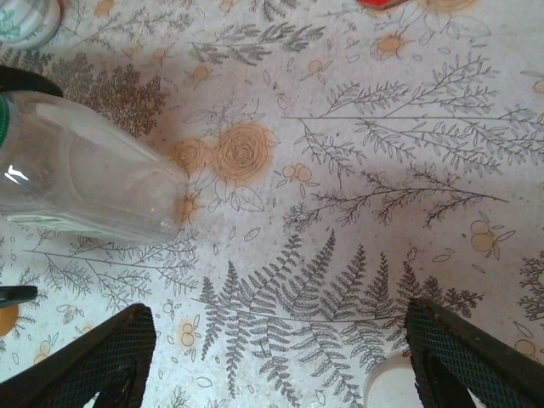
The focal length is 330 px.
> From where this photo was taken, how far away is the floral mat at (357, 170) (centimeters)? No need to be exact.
20
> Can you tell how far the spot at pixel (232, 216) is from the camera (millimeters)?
216
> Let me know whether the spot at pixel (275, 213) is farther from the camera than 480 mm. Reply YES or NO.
NO
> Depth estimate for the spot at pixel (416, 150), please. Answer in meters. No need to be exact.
0.19
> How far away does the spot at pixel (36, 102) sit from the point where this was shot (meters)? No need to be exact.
0.14
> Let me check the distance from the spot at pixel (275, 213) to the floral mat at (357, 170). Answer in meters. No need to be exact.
0.06
